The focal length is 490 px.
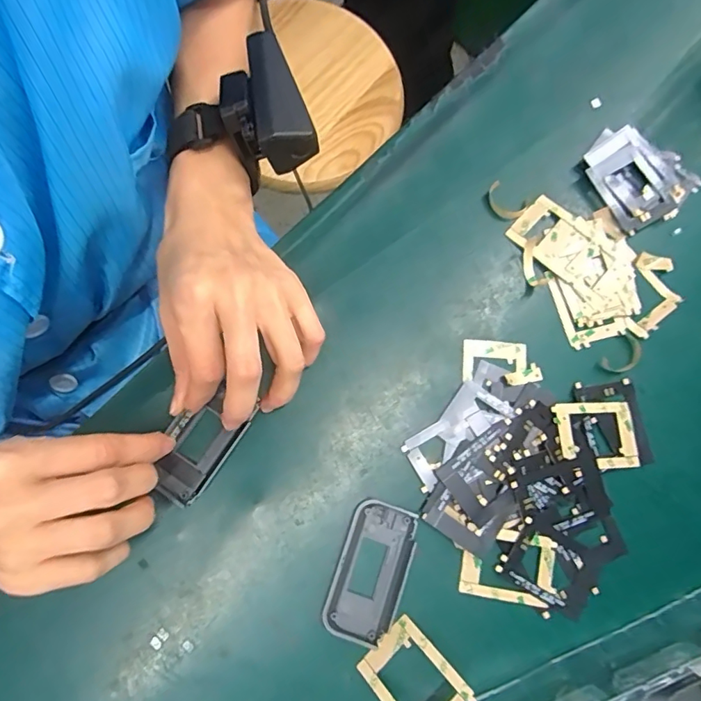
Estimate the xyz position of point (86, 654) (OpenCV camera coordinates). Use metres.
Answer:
(-0.147, 0.170, 0.253)

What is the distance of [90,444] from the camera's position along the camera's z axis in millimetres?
227

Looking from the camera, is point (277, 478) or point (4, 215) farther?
point (277, 478)

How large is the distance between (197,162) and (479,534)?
27.1cm

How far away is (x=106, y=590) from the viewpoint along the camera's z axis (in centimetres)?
26.2

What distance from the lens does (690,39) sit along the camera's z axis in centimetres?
39.5

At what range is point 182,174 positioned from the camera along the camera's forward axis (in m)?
0.279

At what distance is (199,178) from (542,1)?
0.293 meters

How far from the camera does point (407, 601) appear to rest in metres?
0.274

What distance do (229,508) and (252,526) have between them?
0.057 feet

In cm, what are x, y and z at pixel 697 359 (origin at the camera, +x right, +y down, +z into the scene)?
(21.9, 0.7, 32.7)

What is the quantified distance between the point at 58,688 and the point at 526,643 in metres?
0.263

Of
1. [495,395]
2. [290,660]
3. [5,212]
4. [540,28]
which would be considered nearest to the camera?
[5,212]

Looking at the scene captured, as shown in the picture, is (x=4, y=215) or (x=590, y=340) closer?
(x=4, y=215)

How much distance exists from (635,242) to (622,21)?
0.179 metres

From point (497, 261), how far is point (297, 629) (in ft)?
0.847

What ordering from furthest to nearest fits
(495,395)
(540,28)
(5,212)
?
(540,28) → (495,395) → (5,212)

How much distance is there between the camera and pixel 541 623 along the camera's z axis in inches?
11.07

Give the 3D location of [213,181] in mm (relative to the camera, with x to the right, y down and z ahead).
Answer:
(-80, -97, 282)

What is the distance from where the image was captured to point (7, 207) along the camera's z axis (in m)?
0.198

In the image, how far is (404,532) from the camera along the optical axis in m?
0.281

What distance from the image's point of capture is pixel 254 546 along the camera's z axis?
27.4cm

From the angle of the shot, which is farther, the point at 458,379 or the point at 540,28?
the point at 540,28
